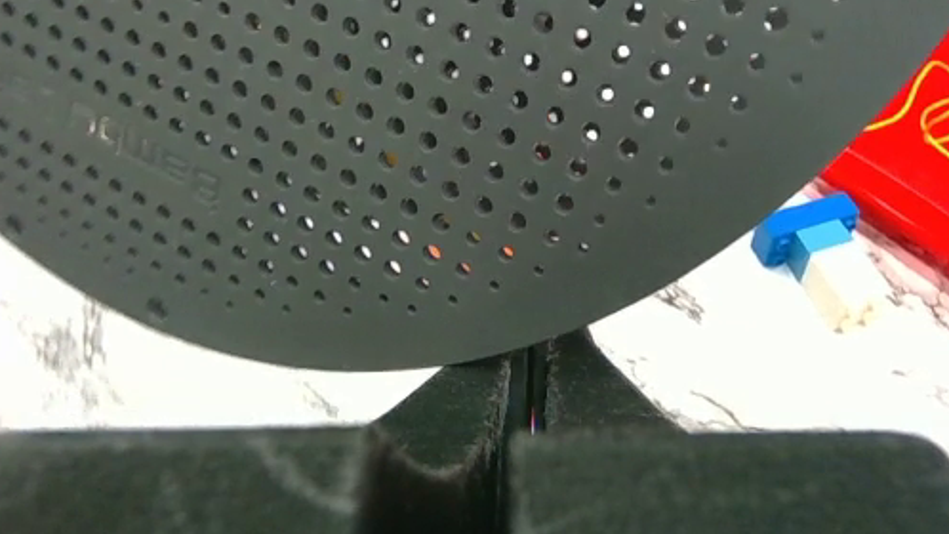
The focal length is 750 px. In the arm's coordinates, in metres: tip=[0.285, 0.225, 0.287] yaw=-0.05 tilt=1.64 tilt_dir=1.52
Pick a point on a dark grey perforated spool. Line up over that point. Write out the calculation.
Dark grey perforated spool: pixel (399, 69)
Going straight down, the gripper lands at: (540, 301)
Gap right in the image ≈ -0.013 m
Gap up in the image ≈ -0.021 m (as if seen from straight overhead; perspective puts the point's pixel above the landing spot)
Image right, in the arm's axes = (cos(yaw), sin(yaw)) = (cos(-0.05), sin(-0.05)) = (0.999, -0.050)
Image up, in the arm's axes = (-sin(yaw), cos(yaw)) = (0.050, 0.999)
Move = gap right * image right + gap up * image up = -0.013 * (0.999, -0.050) + (-0.021) * (0.050, 0.999) = (-0.014, -0.020) m
New position = tip + move = (0.285, 0.225) + (-0.014, -0.020) = (0.271, 0.205) m
Length of the move = sqrt((-0.014)^2 + (-0.020)^2) = 0.024 m
Lined up to begin with (within 0.02 m)? 0.024 >= 0.02, so no
